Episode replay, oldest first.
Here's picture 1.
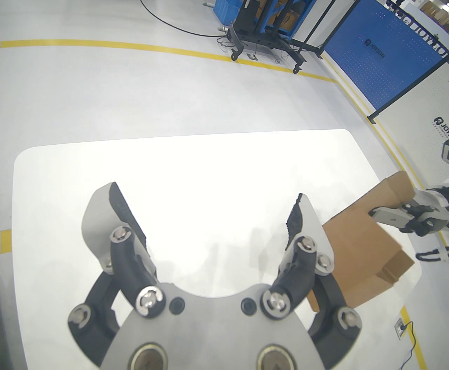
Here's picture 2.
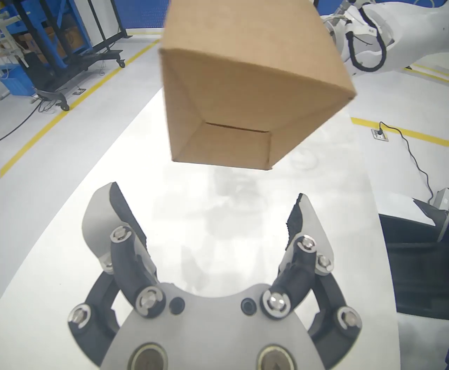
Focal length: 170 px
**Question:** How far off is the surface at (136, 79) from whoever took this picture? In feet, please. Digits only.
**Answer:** 6.2

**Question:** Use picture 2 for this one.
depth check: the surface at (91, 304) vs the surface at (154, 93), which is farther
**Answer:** surface at (154, 93)

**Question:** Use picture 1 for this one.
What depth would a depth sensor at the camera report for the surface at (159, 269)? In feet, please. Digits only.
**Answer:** 0.8

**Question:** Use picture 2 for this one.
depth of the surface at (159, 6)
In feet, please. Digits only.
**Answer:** 7.7

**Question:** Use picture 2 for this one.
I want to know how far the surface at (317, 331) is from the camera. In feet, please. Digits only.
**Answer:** 0.2

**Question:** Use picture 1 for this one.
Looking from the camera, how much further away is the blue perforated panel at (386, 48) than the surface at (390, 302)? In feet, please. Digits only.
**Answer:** 5.4

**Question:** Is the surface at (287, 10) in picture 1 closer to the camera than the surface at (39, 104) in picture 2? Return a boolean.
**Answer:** False

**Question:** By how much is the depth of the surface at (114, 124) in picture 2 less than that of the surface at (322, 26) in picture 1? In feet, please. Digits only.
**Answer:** 3.4

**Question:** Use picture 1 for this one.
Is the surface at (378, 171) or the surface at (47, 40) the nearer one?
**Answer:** surface at (47, 40)

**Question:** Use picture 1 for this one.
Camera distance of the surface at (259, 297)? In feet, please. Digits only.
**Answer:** 0.2

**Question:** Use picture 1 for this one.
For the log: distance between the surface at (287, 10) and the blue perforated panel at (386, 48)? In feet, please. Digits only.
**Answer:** 5.0

